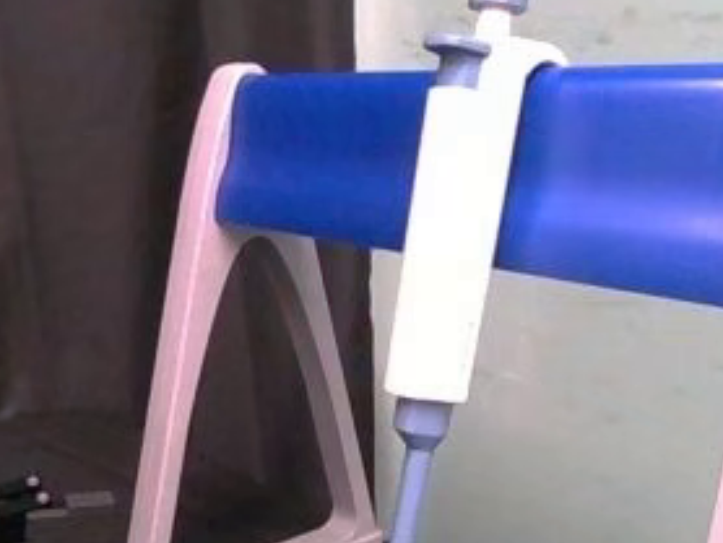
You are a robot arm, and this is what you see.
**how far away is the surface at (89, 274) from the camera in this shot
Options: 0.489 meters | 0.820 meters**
0.820 meters

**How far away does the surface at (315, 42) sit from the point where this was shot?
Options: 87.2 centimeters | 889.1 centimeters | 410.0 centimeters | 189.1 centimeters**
87.2 centimeters

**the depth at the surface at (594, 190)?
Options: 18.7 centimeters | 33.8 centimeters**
33.8 centimeters

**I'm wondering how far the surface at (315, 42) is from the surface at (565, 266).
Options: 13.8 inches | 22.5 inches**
22.5 inches

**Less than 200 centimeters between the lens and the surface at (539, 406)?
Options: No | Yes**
Yes

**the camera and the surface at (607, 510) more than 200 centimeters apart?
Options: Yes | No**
No

